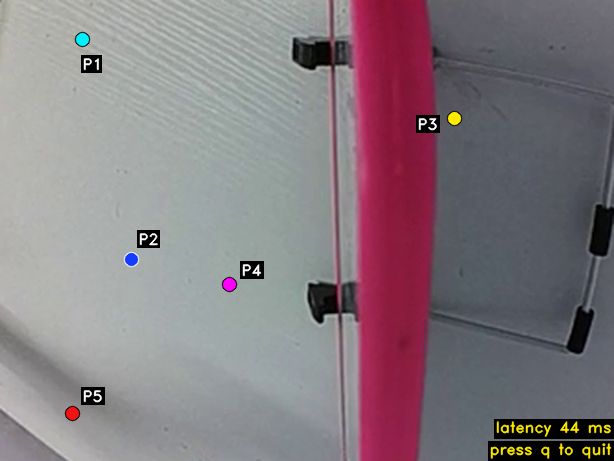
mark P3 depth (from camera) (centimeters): 32.4
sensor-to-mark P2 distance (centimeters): 46.5
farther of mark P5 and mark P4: mark P5
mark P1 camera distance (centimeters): 39.4
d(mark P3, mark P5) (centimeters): 49.6
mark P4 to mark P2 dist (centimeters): 8.5
